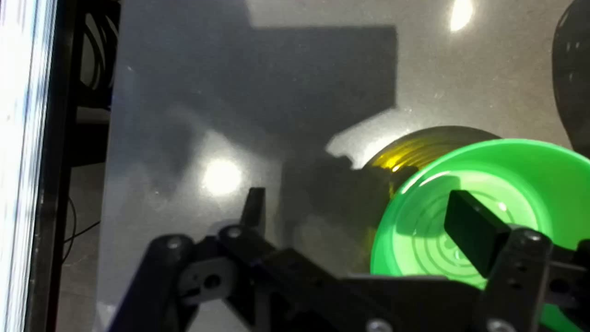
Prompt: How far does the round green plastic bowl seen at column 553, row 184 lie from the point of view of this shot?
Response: Around 6.7 inches

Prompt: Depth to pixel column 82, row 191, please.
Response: Around 40.0 inches

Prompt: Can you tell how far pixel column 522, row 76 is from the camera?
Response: Around 7.5 inches

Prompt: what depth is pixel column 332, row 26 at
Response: Around 7.7 inches

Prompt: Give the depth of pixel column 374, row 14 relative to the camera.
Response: Around 7.6 inches

